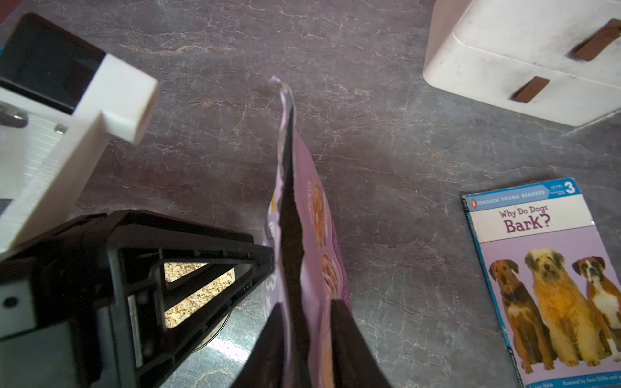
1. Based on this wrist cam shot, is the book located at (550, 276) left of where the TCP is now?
no
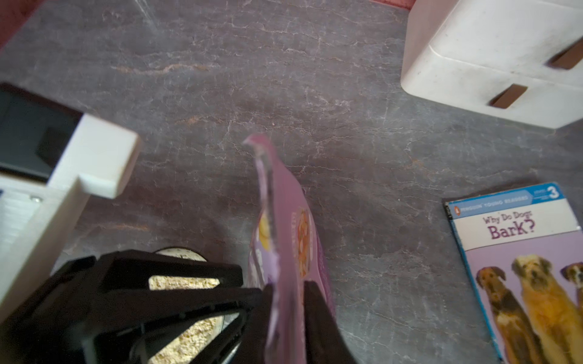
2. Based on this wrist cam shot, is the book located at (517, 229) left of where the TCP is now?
no
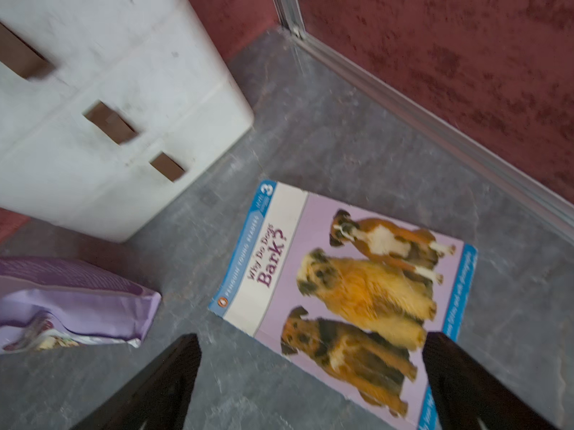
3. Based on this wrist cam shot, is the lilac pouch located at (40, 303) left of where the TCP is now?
yes
